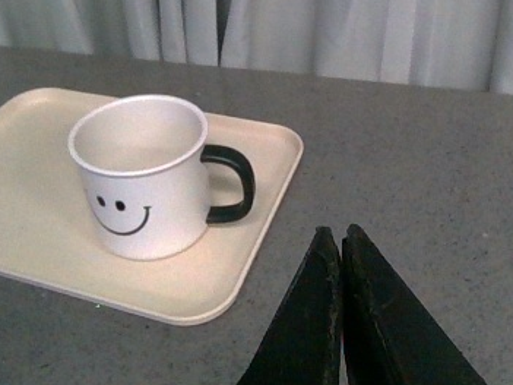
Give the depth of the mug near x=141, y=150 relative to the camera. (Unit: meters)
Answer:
0.443 m.
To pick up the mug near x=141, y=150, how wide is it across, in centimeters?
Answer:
10.0 cm.
